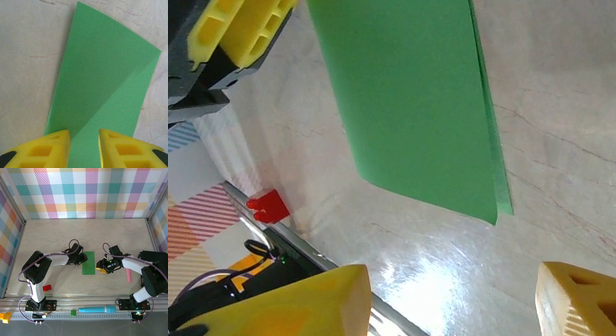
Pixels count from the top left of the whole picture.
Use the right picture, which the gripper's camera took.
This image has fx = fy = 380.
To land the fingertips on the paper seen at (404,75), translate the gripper 2 centimetres left, 3 centimetres up and 8 centimetres forward.
